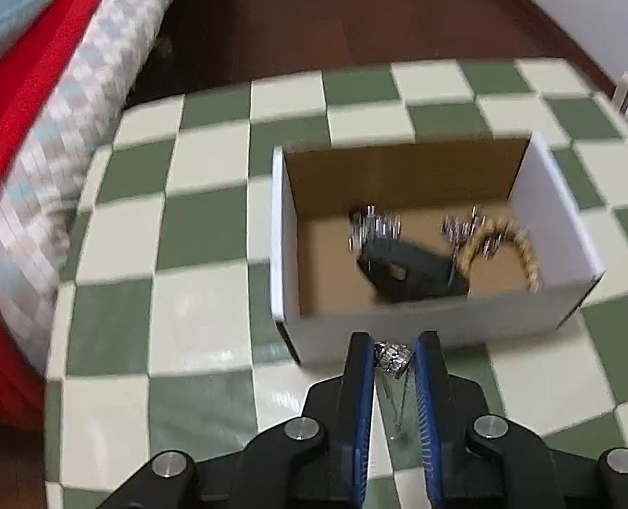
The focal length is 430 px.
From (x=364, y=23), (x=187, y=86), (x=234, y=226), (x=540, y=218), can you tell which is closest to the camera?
(x=540, y=218)

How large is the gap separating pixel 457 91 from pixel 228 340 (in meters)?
0.329

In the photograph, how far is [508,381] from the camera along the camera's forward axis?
0.246m

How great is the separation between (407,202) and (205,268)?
161 mm

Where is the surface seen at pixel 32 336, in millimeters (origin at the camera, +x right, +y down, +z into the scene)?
(-280, 82, 354)

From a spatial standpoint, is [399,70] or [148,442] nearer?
[148,442]

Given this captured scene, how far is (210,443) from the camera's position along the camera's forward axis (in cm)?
24.7

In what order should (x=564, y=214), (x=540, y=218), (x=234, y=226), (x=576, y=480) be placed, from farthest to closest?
(x=234, y=226) > (x=540, y=218) > (x=564, y=214) > (x=576, y=480)

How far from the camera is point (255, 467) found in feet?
0.216

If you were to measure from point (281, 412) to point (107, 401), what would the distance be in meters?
0.127

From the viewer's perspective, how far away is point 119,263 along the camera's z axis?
0.330 m

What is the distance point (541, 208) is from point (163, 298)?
0.278 m

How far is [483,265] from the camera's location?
29.2cm

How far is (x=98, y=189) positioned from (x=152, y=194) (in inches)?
2.62

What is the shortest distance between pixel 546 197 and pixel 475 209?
0.070 metres

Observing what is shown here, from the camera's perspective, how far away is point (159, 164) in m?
0.387

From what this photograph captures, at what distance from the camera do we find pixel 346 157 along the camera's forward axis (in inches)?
11.12

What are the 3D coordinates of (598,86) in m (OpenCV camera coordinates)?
(0.861, -0.524, 1.048)

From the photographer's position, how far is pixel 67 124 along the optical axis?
443 mm

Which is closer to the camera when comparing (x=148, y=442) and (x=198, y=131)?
(x=148, y=442)

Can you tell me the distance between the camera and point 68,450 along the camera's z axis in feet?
0.812

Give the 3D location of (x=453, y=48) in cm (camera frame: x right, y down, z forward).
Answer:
(43.6, -67.2, 123.6)

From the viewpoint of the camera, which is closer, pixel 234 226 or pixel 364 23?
pixel 234 226
